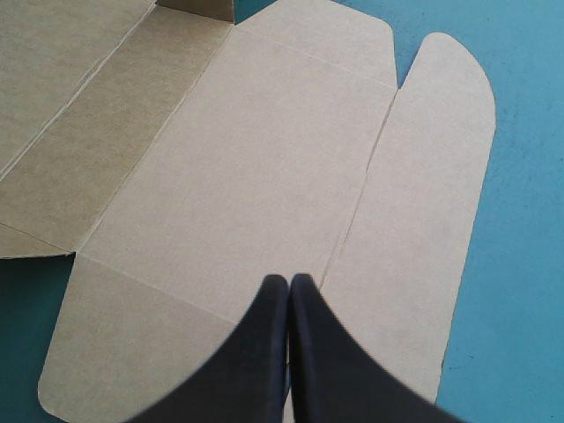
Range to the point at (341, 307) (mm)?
The estimated depth of the point at (341, 307) from the camera is 332mm.
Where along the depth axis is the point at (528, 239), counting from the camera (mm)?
The point at (528, 239) lies at roughly 378mm from the camera.
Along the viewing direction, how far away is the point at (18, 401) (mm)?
Measured from the camera, the point at (18, 401) is 283mm away.
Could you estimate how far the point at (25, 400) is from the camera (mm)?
The range from the camera to the point at (25, 400) is 283mm.
